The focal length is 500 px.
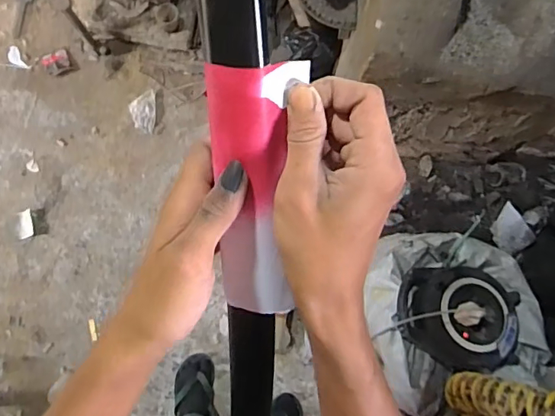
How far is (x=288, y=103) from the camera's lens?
26.9cm

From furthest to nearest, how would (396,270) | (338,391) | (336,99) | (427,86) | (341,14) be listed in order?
(341,14), (427,86), (396,270), (338,391), (336,99)

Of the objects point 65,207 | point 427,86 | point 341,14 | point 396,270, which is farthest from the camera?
point 65,207

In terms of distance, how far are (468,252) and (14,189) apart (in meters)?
1.35

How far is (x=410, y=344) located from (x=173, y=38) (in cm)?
122.7

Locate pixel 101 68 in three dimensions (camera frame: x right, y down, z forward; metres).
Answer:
(-0.613, -0.486, 1.704)

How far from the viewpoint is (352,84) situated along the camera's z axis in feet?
0.86

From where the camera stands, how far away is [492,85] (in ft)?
3.90

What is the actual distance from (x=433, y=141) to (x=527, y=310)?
0.61 m

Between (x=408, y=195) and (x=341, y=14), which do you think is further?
(x=408, y=195)

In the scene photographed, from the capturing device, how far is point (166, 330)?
0.27 metres

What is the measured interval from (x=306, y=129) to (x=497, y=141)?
142.4cm

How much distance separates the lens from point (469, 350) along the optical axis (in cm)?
106.3

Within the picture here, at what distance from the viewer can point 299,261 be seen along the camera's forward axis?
0.28 m

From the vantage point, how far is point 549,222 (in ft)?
5.42

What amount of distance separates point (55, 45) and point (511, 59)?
1456 millimetres

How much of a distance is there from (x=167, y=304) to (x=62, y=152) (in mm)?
1528

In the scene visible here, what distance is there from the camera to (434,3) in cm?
108.2

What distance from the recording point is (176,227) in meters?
0.28

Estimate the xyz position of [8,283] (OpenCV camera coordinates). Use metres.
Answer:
(-0.819, 0.230, 1.517)

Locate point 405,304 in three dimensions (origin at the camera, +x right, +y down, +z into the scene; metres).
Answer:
(0.265, 0.198, 1.074)

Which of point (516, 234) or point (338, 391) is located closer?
point (338, 391)

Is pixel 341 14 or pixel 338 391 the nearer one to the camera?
pixel 338 391
